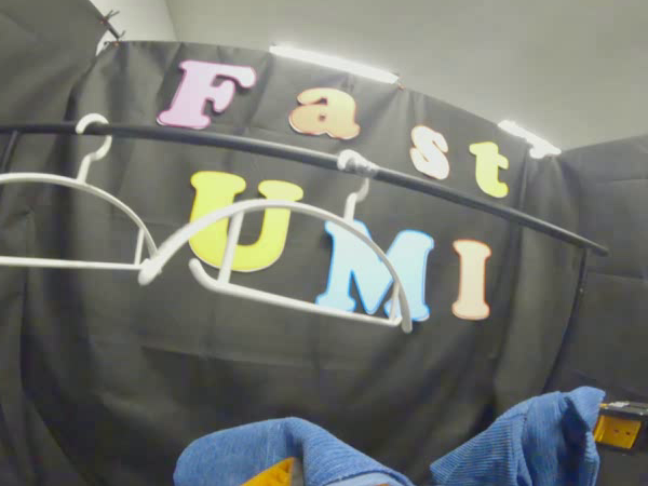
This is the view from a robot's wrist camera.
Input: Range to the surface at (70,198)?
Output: Roughly 79.4 cm.
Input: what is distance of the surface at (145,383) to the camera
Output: I'd estimate 75.7 cm.
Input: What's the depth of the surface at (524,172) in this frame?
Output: I'd say 137.2 cm.
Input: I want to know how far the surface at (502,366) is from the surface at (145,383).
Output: Roughly 122.8 cm in a straight line.
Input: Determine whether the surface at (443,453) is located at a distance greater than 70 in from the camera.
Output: No
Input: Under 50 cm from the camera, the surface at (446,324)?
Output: No
